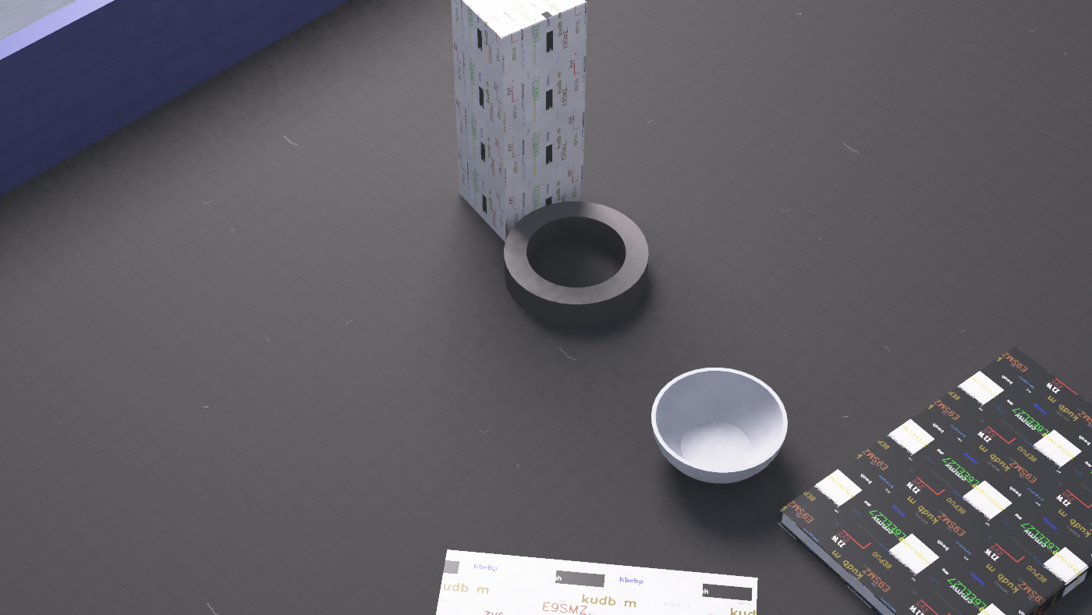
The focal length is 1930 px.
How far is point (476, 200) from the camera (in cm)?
152.1
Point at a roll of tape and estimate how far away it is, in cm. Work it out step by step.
Location: (578, 299)
Opposite edges: (504, 263), (647, 263)
Span in pixels = 647 − 504 = 143 px
Real span ≈ 10.9 cm
Depth = focal length × real span / span in pixels = 1930 × 10.9 / 143 = 147.1 cm
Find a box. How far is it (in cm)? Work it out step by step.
Location: (519, 104)
Opposite edges: (456, 120), (583, 120)
Span in pixels = 583 − 456 = 127 px
Real span ≈ 9.8 cm
Depth = focal length × real span / span in pixels = 1930 × 9.8 / 127 = 148.9 cm
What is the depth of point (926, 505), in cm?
131.4
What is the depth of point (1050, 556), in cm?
128.5
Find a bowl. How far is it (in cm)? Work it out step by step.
Location: (718, 424)
Opposite edges: (652, 425), (787, 425)
Span in pixels = 787 − 652 = 135 px
Real span ≈ 9.4 cm
Depth = focal length × real span / span in pixels = 1930 × 9.4 / 135 = 134.4 cm
